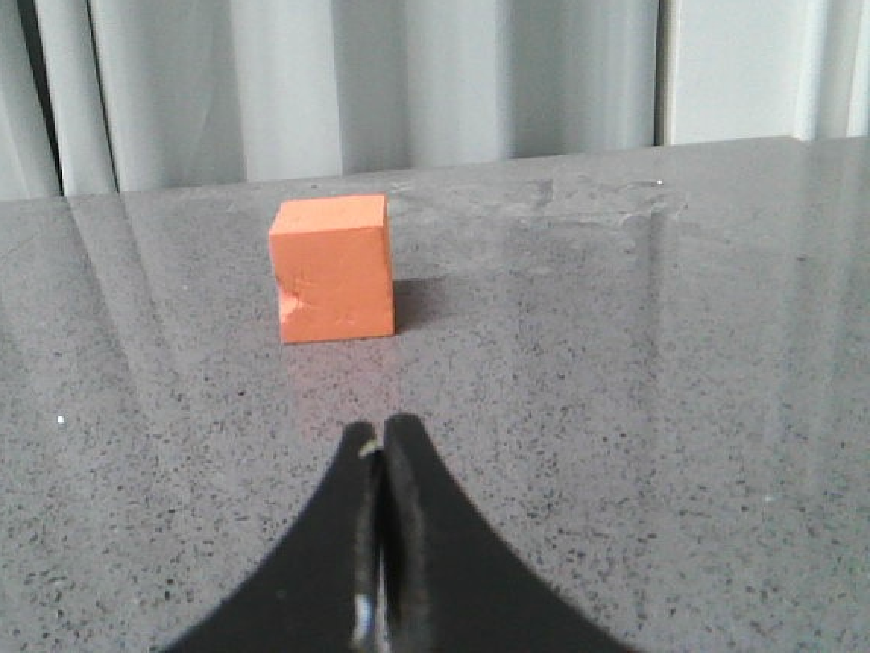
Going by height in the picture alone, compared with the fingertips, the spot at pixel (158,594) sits lower.
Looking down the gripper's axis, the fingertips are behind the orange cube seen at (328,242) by 25.9 centimeters.
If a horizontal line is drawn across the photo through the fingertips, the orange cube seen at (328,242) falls above it.
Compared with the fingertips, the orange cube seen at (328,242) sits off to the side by 3.0 centimeters left.
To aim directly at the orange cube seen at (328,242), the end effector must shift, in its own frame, down.
